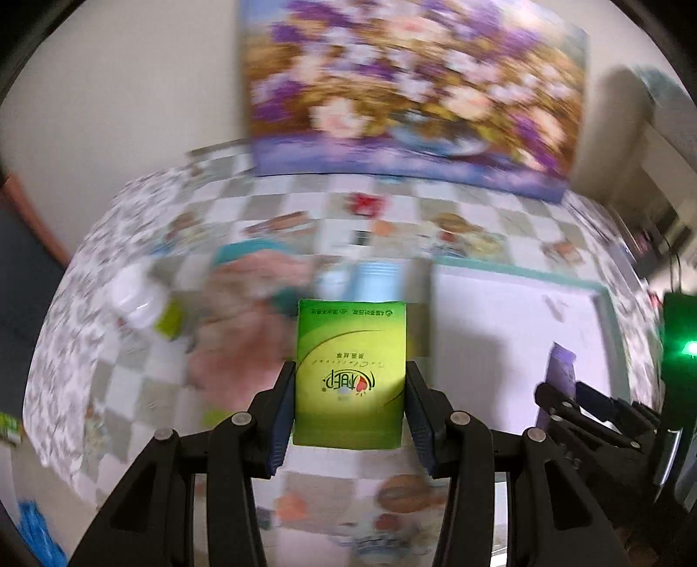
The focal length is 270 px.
Prompt: Let me check the distance from the flat green plastic tissue pack located at (350, 371) to the surface at (259, 128).
[1] 431 mm [2] 928 mm
Response: [1]

Prompt: how far is the surface at (535, 346) from the surface at (140, 253) in real life
[1] 1088 mm [2] 598 mm
Response: [2]

Prompt: From the camera's point of view, is the flat green plastic tissue pack located at (350, 371) more than 200 mm away?
[1] No [2] Yes
Response: [1]

Prompt: Could you estimate how far the surface at (320, 457) is from the camera?
[1] 141 mm [2] 488 mm [3] 214 mm [4] 323 mm
Response: [3]

Prompt: What's the distance from my viewpoint to the surface at (298, 135)?
[1] 370 mm [2] 604 mm
Response: [1]

Prompt: Need depth of the surface at (259, 128) from the camera.
[1] 362 mm [2] 545 mm
Response: [1]

Prompt: Can you tell how far the surface at (140, 253) is from the camera?
[1] 353 mm [2] 707 mm
Response: [1]

Prompt: In this picture, how far from the camera is the surface at (186, 408)?
[1] 66 mm [2] 234 mm [3] 124 mm
Response: [2]

